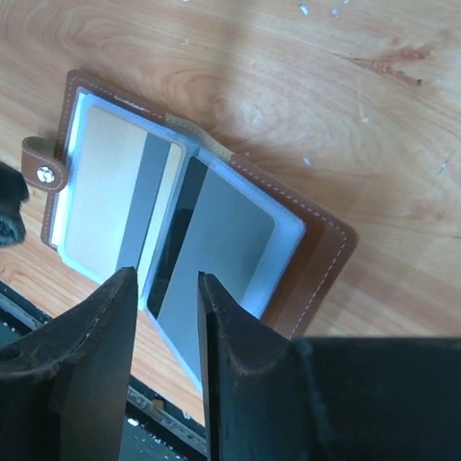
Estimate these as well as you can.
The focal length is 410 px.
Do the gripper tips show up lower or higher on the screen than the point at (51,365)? Higher.
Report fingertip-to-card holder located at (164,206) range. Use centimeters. 4.6 centimetres.
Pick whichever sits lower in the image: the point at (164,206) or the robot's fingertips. The robot's fingertips.
